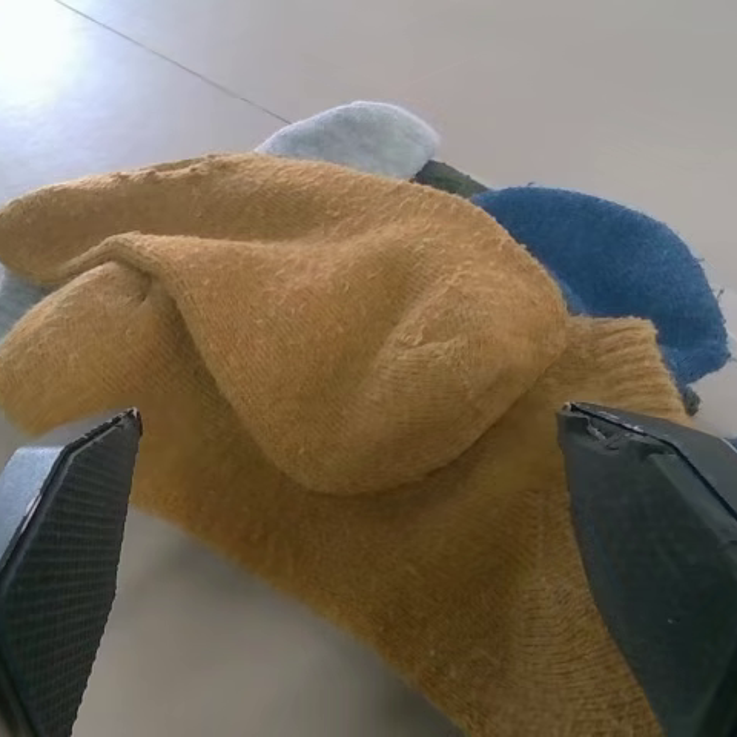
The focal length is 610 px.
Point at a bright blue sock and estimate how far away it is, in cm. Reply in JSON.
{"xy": [607, 255], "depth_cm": 15.9}
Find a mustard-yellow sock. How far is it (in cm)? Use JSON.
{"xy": [330, 369], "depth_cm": 11.7}
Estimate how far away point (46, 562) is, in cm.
6.6
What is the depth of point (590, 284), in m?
0.156
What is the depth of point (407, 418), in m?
0.108
